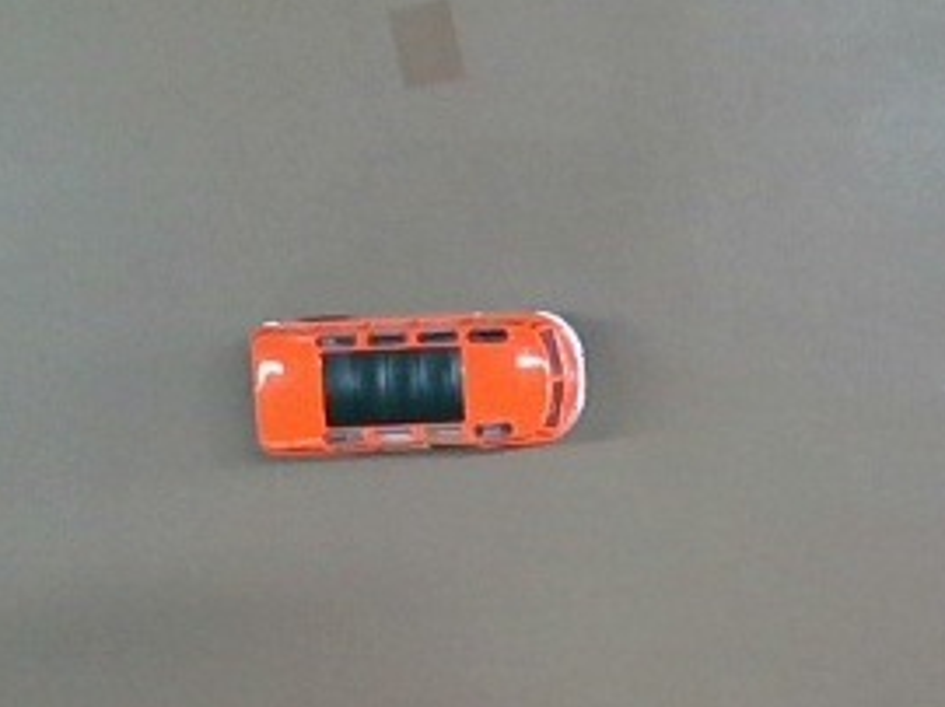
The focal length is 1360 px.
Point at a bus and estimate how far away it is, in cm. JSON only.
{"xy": [414, 383], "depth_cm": 49.3}
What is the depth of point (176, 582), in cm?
55.1
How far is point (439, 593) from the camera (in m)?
0.559
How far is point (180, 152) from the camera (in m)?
0.520
